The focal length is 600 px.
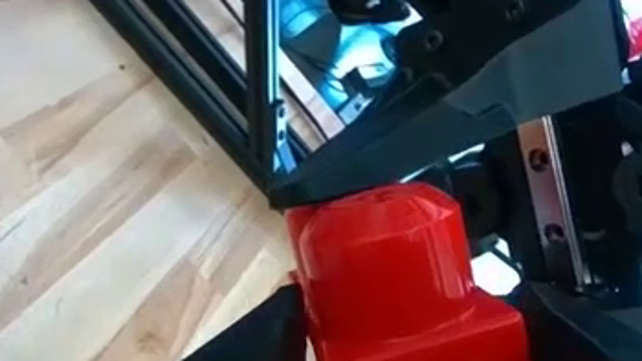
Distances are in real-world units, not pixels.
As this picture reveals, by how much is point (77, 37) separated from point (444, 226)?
17.24 inches

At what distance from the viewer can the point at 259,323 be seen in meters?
0.088

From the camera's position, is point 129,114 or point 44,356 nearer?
point 44,356

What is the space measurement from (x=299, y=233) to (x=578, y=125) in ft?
0.276

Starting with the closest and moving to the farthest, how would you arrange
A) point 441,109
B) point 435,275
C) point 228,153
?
point 435,275 < point 441,109 < point 228,153

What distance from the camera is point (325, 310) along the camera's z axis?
0.315ft

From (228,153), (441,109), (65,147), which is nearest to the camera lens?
(441,109)

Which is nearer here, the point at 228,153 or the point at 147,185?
the point at 147,185

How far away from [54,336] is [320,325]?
0.288 metres

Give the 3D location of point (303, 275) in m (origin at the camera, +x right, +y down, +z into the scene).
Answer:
(-0.003, 0.016, 0.100)

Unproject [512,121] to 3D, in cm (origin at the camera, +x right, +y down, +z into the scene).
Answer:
(4.0, -1.2, 12.4)

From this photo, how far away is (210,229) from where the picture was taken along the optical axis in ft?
1.516

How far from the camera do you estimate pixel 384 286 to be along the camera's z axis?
0.093 m

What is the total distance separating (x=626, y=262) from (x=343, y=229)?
90mm

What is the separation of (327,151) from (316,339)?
1.38 inches

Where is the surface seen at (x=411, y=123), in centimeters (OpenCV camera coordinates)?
(1.7, -1.1, 11.3)

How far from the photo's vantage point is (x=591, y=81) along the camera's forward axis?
0.124 metres

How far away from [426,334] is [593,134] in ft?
0.270

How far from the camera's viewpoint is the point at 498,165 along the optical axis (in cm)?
17.0

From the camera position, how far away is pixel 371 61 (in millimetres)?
2281

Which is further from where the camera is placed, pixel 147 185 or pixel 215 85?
pixel 215 85

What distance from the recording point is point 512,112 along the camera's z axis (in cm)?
12.4

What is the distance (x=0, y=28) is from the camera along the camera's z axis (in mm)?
422
